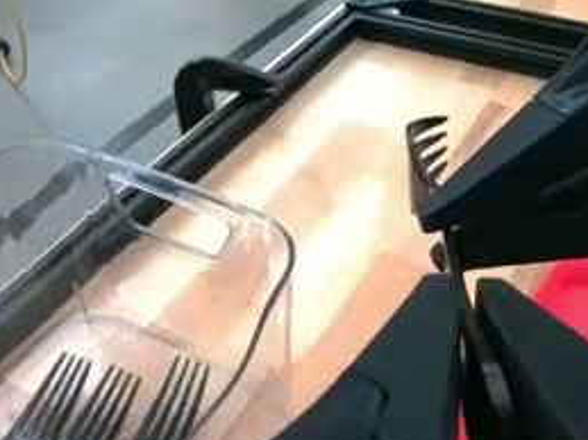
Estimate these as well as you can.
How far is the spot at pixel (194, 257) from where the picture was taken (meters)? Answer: 0.45 m
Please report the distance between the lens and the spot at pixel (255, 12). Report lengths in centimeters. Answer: 261 cm
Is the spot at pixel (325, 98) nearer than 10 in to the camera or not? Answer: no
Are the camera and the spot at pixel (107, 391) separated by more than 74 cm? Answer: no
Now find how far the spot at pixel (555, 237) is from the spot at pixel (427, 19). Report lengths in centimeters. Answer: 53 cm
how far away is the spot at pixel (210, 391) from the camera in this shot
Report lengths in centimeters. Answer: 37 cm
